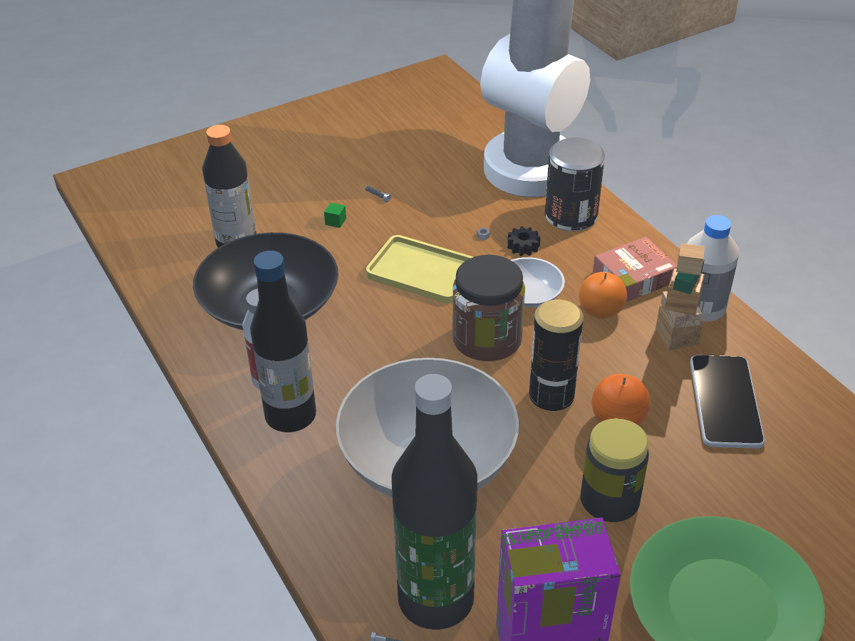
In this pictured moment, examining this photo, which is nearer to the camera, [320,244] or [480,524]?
[480,524]

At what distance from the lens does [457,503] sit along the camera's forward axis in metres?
0.95

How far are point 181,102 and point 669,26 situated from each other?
1419mm

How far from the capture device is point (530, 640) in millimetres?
988

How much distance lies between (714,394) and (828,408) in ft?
0.43

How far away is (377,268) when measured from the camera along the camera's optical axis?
4.819 ft

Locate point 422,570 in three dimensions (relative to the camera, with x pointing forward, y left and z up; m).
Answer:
(1.009, 0.004, -0.229)

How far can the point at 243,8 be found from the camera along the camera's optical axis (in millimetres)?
3463

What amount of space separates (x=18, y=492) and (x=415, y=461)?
136.8cm

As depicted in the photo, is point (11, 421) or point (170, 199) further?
point (11, 421)

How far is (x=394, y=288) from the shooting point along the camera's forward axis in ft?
4.74

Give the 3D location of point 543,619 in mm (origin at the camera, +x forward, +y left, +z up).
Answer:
(968, -102, -263)

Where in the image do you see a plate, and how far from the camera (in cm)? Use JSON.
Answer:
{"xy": [724, 585], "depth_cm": 110.2}

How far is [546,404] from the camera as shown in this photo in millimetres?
1270

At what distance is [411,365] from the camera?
1.25 m

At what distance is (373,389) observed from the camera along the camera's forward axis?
1243 millimetres

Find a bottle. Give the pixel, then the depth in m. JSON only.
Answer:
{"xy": [716, 266], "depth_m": 1.328}

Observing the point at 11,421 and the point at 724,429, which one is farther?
the point at 11,421

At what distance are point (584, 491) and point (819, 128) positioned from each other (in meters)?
2.09
